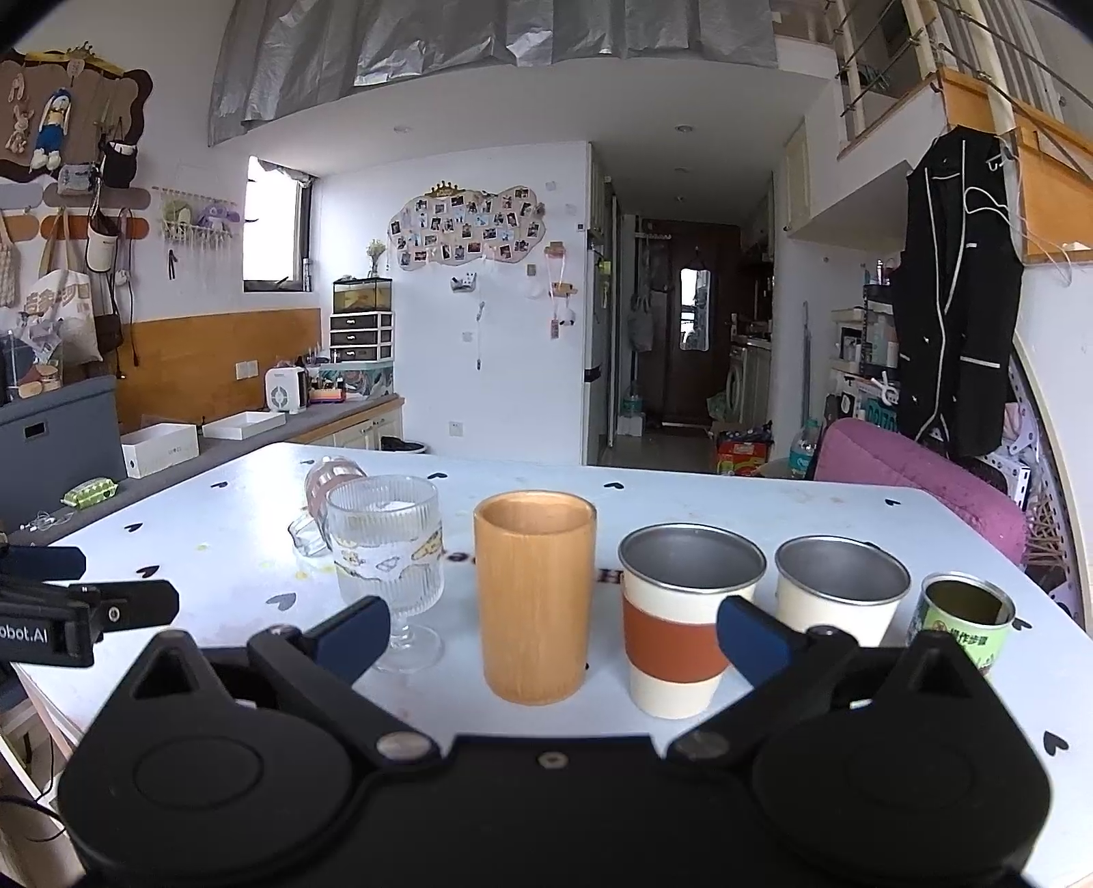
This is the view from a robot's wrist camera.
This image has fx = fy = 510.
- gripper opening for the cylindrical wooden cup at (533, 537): 0.063 m.
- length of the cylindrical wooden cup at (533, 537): 0.132 m.
